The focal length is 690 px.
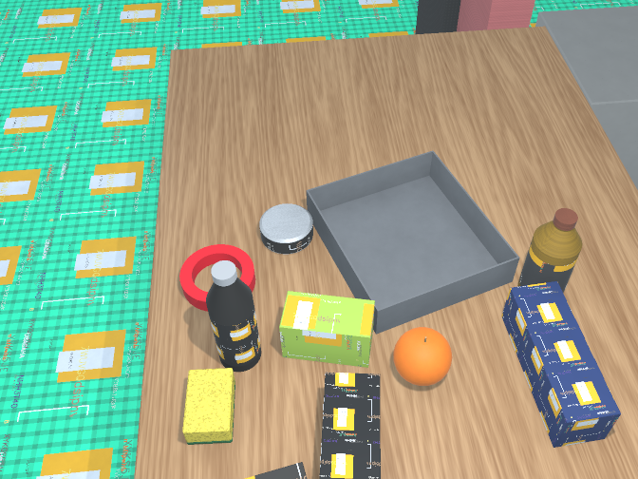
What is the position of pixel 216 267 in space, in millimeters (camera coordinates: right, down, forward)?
(-123, 34, 834)

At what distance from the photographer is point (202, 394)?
35.11 inches

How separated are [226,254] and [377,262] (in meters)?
0.235

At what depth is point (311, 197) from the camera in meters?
1.094

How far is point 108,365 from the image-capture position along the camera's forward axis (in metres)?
1.765

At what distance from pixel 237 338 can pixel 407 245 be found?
340 millimetres

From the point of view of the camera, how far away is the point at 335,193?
113.4 centimetres

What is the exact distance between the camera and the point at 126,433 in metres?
1.641

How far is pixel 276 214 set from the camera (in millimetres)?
1102

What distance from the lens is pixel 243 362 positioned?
3.078 feet

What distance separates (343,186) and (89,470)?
3.116 ft

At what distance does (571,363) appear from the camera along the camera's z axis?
87.0 centimetres

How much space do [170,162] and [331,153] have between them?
291mm

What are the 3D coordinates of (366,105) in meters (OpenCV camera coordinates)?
(0.093, -0.260, 1.336)

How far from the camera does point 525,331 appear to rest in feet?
3.003

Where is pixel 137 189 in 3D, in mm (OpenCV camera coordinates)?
(-574, -157, 2184)

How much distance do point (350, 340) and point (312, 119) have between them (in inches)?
21.50

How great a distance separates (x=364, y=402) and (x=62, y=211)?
1.560 m
